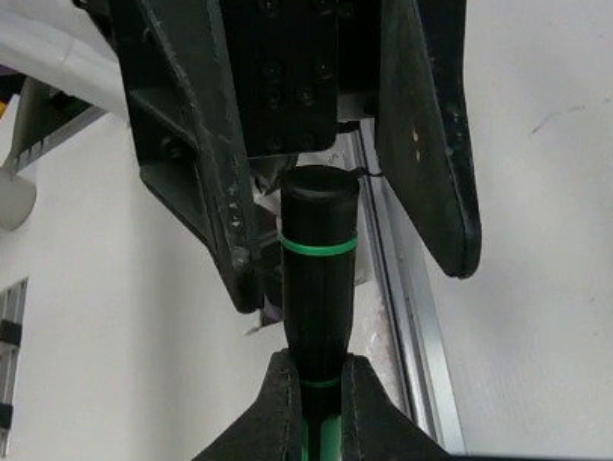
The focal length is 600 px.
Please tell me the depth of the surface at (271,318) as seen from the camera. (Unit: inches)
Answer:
Roughly 21.5in from the viewpoint.
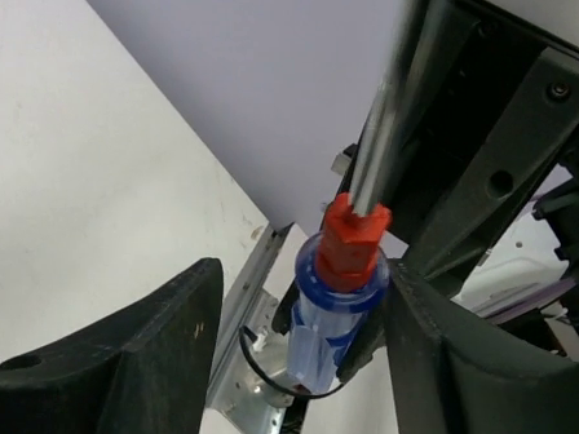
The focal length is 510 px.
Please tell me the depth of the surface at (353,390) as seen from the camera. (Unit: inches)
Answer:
Roughly 28.4in from the viewpoint.
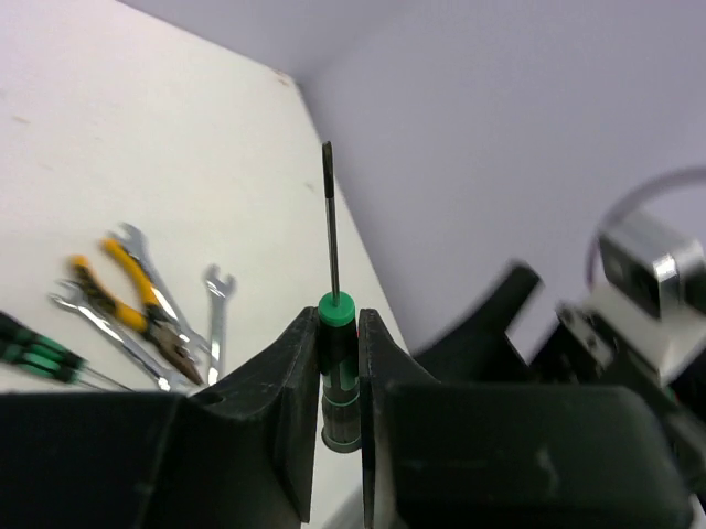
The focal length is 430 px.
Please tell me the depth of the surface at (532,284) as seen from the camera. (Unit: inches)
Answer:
Roughly 9.9in from the viewpoint.
